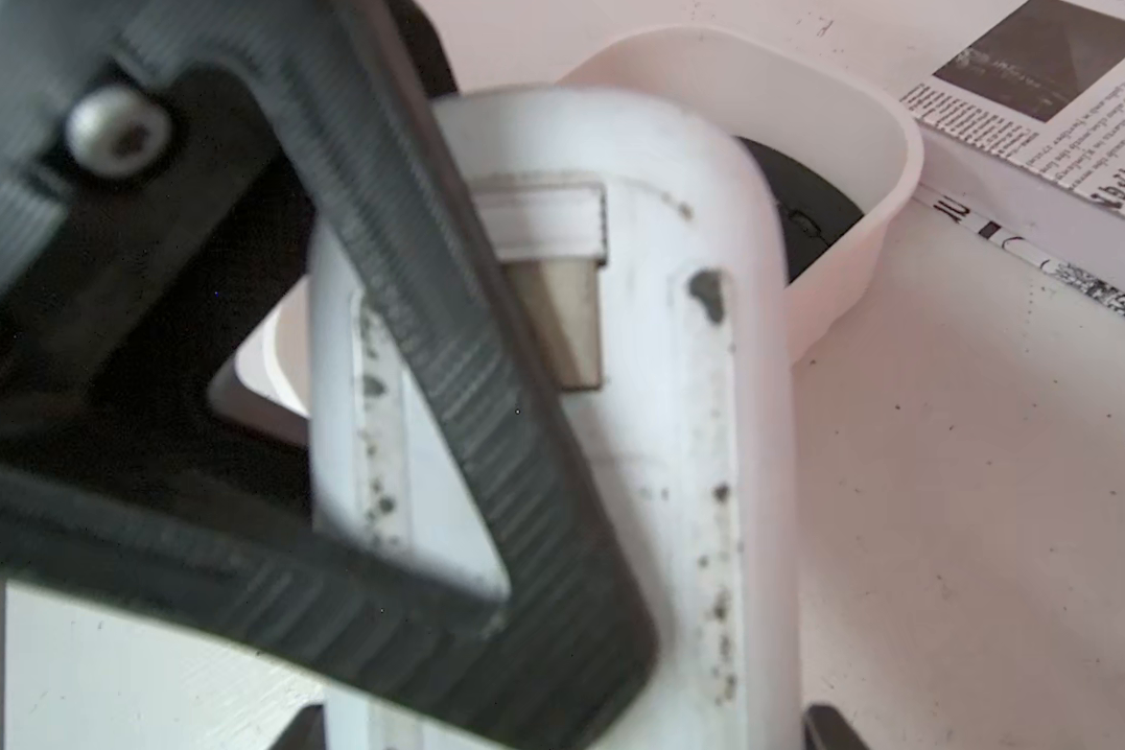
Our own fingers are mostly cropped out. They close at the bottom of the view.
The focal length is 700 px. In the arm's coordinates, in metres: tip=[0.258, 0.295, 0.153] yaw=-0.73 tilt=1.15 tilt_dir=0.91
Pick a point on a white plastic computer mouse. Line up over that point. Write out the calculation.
White plastic computer mouse: at (674, 479)
Going straight down, the gripper lands at: (586, 747)
Gap right in the image ≈ 0.015 m
Gap up in the image ≈ 0.015 m
Image right, in the arm's axes = (cos(yaw), sin(yaw)) = (cos(-0.73), sin(-0.73)) = (0.745, -0.667)
Image up, in the arm's axes = (-sin(yaw), cos(yaw)) = (0.667, 0.745)
Move = gap right · image right + gap up · image up = 0.015 · (0.745, -0.667) + 0.015 · (0.667, 0.745) = (0.021, 0.001) m
New position = tip + move = (0.258, 0.295) + (0.021, 0.001) = (0.279, 0.296) m
Length of the move = √(0.021² + 0.001²) = 0.021 m
Lined up before the move (within 0.02 m)? 0.021 ≥ 0.02, so no
